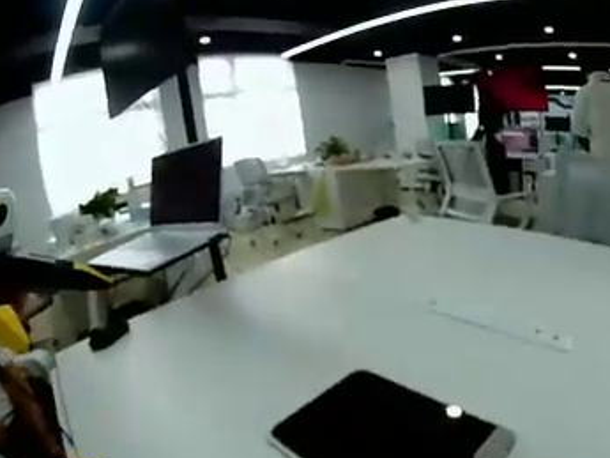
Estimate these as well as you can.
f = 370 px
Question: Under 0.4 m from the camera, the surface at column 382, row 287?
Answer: no

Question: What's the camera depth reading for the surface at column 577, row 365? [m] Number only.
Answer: 0.38

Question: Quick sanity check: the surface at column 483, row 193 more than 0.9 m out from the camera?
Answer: yes

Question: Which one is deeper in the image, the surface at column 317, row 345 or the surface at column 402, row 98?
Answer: surface at column 402, row 98

